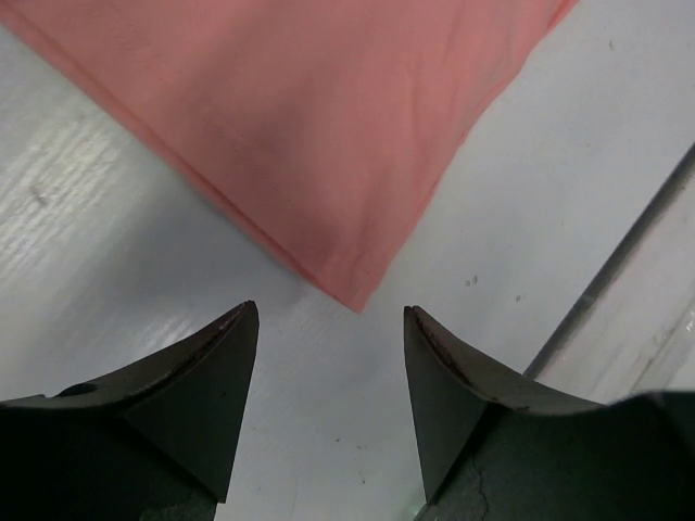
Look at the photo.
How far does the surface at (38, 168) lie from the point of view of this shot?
6.1 in
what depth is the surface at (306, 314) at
8.3 in
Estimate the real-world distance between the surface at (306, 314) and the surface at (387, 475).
4.7 in
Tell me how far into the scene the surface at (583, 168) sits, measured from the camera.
10.3 in
